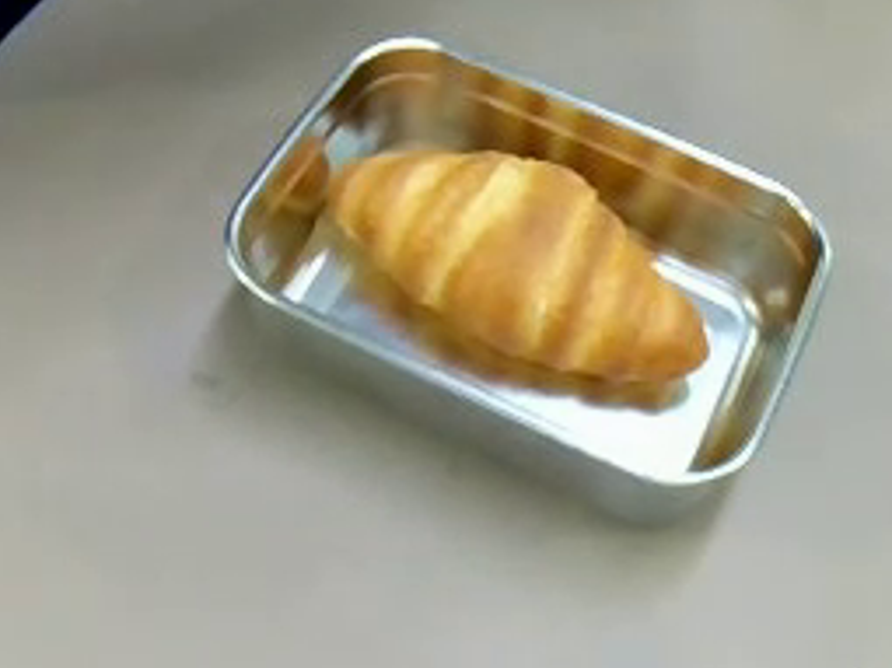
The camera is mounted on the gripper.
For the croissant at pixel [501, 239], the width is 6.8 cm.
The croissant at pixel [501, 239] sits 42.9 cm from the camera.
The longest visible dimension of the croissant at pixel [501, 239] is 14.3 cm.
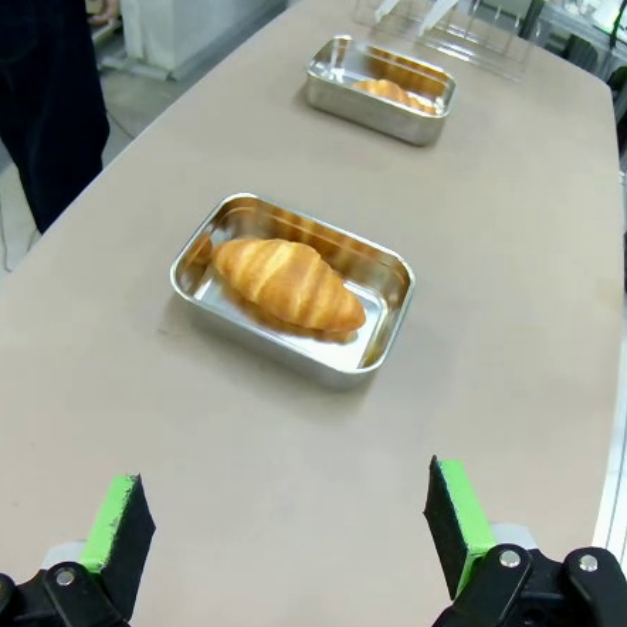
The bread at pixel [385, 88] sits 58.4 cm from the camera.
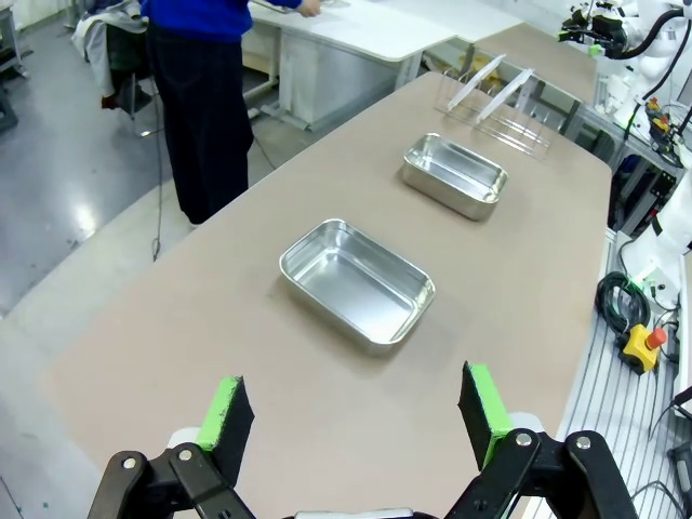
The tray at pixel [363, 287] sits 54.8 cm from the camera.
